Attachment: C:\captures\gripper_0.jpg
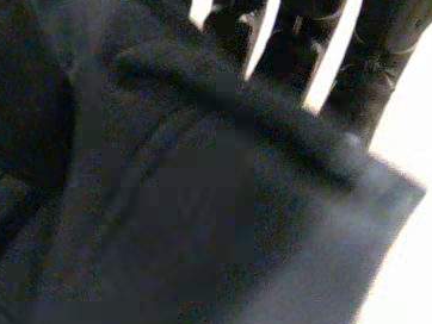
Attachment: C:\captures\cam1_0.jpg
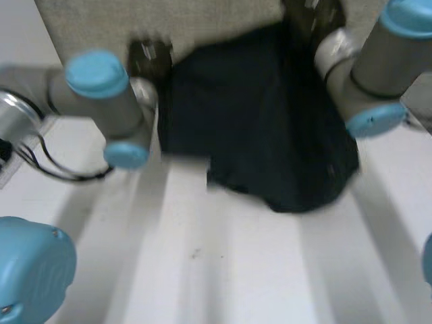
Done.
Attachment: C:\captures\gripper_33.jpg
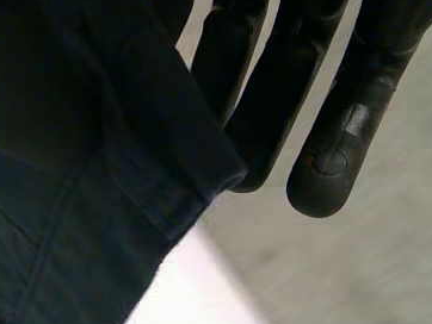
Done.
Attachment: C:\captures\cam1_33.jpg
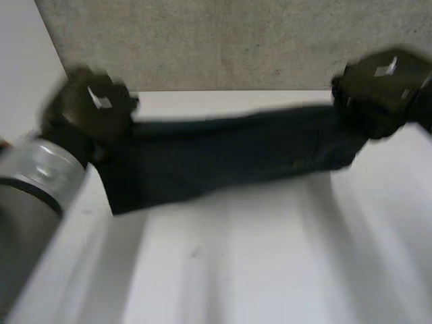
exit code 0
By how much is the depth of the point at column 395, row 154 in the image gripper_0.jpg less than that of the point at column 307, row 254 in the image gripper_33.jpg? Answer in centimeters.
19.1
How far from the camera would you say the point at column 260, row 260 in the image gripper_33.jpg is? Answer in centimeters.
75.4
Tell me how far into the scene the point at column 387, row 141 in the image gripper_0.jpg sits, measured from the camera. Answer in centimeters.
53.6
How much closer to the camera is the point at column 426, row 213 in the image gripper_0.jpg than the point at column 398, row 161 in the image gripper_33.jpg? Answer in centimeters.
16.7
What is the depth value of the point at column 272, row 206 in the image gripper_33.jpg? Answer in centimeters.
74.8
